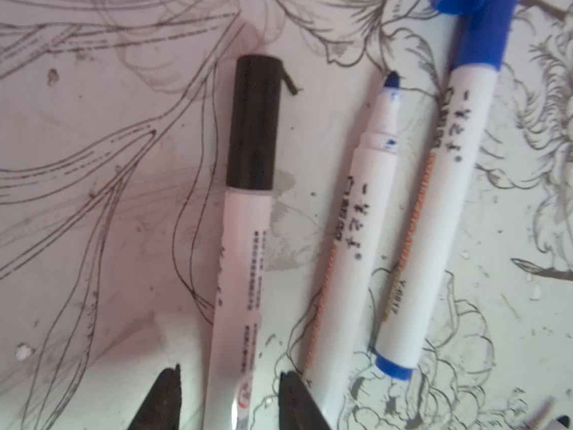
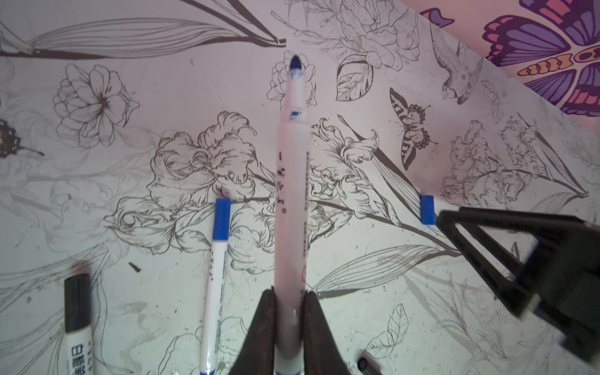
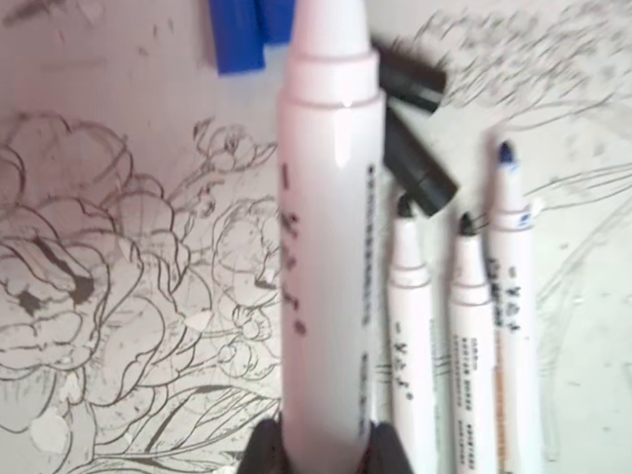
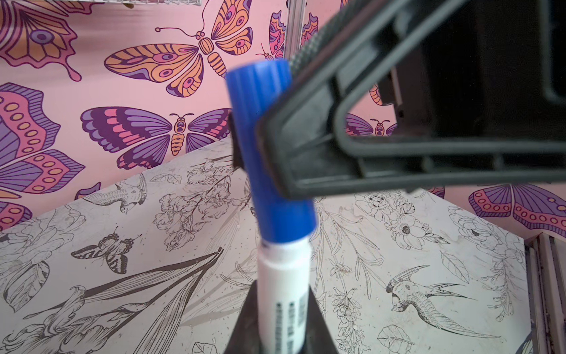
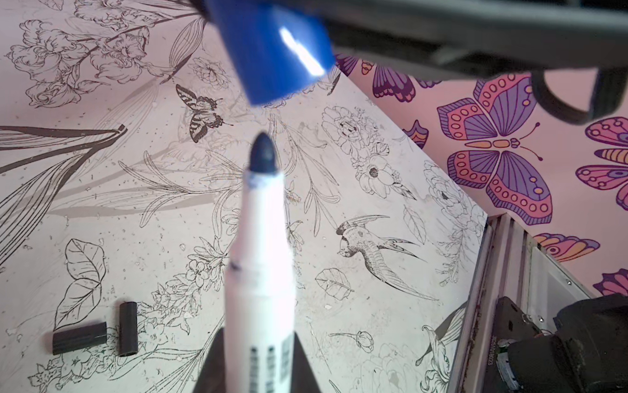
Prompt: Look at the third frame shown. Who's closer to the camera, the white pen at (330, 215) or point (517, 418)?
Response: Going with the white pen at (330, 215).

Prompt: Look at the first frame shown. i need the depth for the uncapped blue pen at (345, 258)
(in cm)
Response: It's about 11.4 centimeters away.

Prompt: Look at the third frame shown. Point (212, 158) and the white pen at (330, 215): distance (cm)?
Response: My estimate is 10.6 centimeters.

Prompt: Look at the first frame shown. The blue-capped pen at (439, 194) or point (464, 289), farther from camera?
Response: Point (464, 289), it's more distant.

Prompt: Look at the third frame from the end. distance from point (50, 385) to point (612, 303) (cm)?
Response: 18.2 centimeters

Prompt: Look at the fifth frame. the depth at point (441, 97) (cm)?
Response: Approximately 63.9 centimeters.

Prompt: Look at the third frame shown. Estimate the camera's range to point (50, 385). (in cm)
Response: That's 17.7 centimeters.

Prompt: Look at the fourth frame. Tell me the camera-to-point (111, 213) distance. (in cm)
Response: About 41.9 centimeters.

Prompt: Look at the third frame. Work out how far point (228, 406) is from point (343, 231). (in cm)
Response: About 13.2 centimeters, straight-line.

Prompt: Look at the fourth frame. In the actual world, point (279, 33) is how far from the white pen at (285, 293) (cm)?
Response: Best guess: 74.2 centimeters.

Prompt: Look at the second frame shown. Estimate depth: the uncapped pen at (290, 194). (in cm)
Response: Roughly 7.7 centimeters.

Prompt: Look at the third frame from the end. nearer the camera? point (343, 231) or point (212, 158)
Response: Going with point (343, 231).

